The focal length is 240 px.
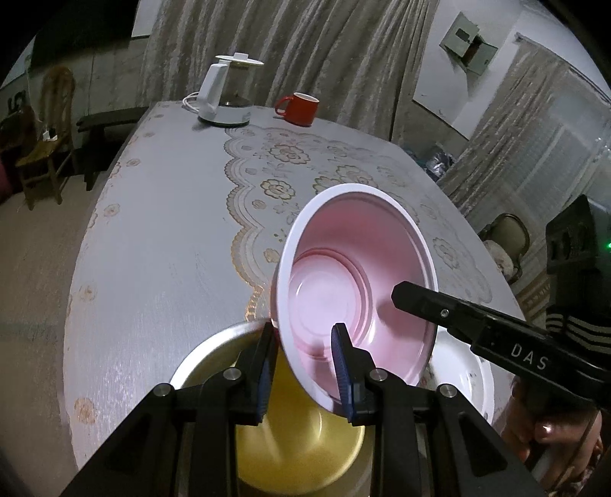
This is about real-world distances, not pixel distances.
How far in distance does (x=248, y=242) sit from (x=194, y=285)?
0.09 meters

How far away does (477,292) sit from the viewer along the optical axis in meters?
0.40

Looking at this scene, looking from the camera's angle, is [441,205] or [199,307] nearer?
[199,307]

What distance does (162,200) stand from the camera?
0.874ft

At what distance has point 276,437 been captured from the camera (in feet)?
0.52

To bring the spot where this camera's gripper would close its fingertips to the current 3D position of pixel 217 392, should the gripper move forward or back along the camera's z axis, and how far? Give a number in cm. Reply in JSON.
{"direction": "back", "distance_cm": 6.4}

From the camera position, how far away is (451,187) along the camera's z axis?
2.14m

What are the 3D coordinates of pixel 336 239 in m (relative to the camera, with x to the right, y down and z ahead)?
(0.023, -0.018, 0.151)

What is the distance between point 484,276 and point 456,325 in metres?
0.53

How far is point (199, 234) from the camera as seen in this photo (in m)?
0.26

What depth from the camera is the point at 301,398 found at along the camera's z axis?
0.585 ft

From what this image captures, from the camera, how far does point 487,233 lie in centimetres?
169.0

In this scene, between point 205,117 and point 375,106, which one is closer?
point 205,117

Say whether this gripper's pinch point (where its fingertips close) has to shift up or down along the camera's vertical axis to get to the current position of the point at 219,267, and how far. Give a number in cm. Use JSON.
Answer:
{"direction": "up", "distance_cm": 3.5}

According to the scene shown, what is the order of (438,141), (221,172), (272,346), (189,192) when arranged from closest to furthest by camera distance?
(272,346) < (189,192) < (221,172) < (438,141)

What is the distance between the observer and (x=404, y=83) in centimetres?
127.6

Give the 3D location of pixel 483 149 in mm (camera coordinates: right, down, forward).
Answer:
(1933, -1254, 1679)

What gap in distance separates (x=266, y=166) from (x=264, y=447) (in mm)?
412

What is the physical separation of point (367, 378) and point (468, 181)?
2.78 m

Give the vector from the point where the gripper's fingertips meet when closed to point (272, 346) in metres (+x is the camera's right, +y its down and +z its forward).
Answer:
(-0.013, 0.001, -0.031)

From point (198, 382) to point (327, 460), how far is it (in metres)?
0.12

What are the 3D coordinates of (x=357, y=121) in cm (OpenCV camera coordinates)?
(46.0, -120.4, 161.9)

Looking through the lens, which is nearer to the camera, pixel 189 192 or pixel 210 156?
pixel 189 192

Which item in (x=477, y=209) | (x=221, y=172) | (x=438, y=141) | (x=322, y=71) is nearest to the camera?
(x=221, y=172)

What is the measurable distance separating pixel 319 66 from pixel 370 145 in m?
1.27

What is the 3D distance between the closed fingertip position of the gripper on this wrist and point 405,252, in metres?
0.08

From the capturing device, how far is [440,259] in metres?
0.41
